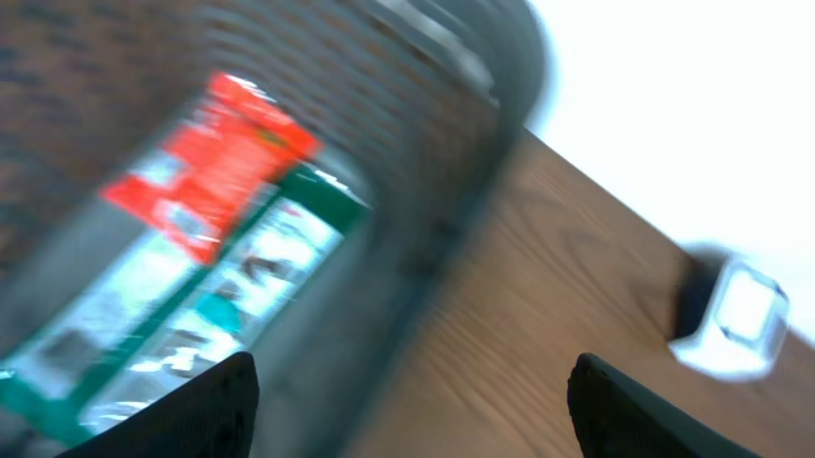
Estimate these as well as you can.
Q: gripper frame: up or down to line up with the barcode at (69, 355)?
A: It's down.
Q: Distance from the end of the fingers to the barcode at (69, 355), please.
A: That's about 35.7 centimeters.
